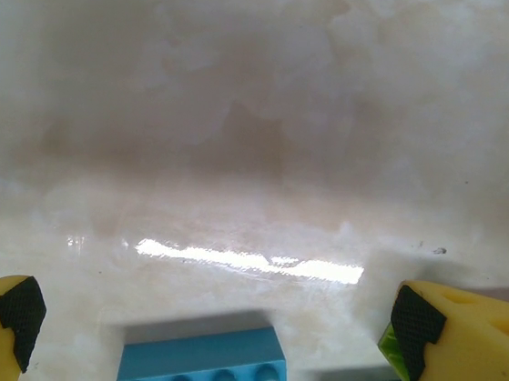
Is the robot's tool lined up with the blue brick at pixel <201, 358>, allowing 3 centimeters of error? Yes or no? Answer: no
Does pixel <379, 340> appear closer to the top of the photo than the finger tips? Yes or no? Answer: No.
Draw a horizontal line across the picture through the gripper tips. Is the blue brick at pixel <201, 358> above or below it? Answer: Below.
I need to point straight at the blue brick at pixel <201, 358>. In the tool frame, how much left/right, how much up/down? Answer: Left by 6 millimeters, down by 56 millimeters.
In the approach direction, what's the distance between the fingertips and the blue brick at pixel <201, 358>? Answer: Approx. 22 millimeters.
